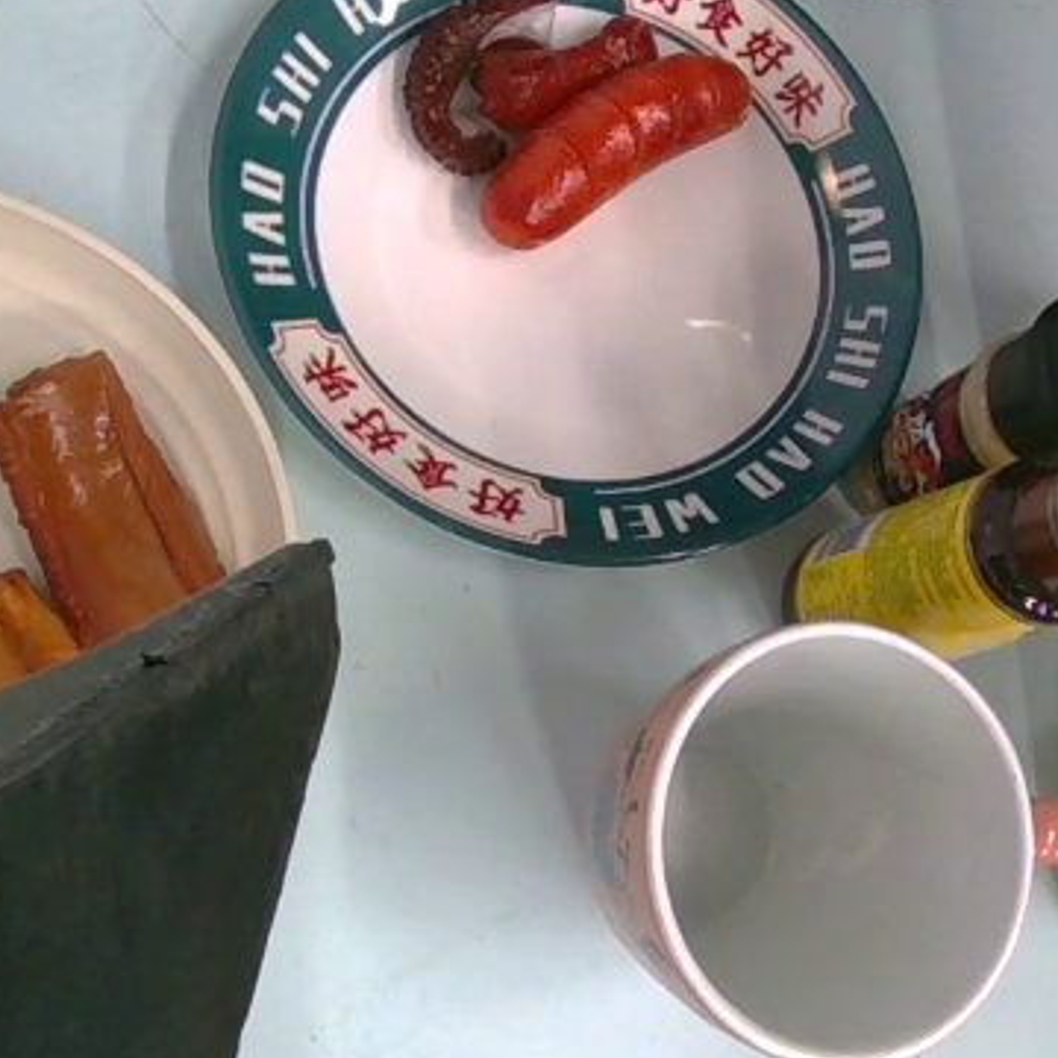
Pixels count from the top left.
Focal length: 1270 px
I'm curious how wide the mug is.
A. 8 cm
B. 14 cm
A.
How far is the mug from where the picture was taken?
A. 31 cm
B. 66 cm
C. 139 cm
D. 14 cm
A.
